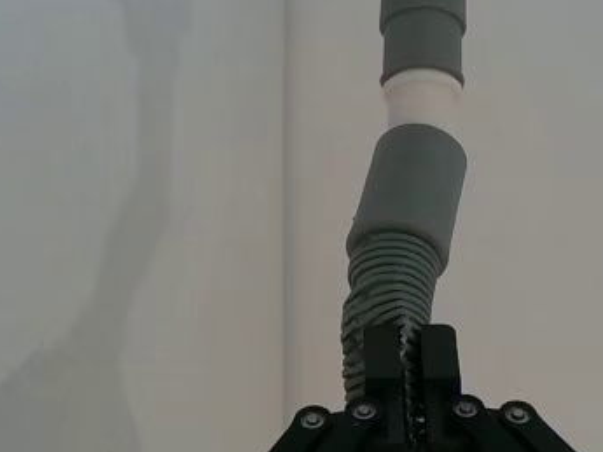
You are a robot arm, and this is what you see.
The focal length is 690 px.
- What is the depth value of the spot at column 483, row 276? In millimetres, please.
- 459mm
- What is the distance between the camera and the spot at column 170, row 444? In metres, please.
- 0.281m
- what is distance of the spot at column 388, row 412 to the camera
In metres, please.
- 0.143m
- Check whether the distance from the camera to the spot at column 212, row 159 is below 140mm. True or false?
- false
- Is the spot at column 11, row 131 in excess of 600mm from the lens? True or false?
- false
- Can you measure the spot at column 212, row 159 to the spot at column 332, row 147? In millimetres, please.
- 124mm
